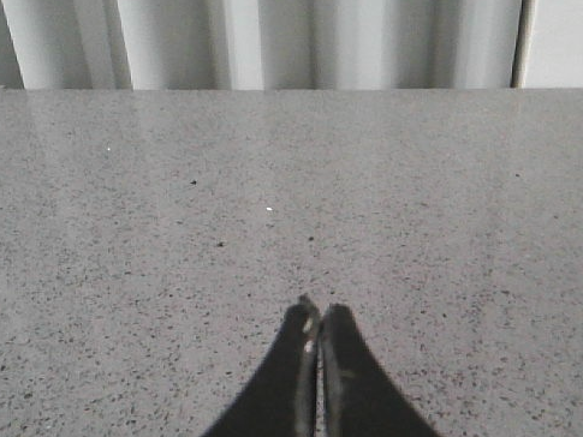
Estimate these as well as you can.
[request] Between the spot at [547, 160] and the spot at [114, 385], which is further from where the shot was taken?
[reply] The spot at [547, 160]
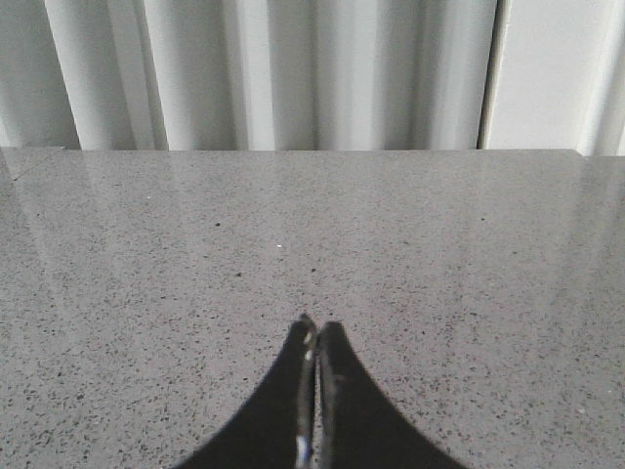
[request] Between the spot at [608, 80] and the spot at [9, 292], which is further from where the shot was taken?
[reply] The spot at [608, 80]
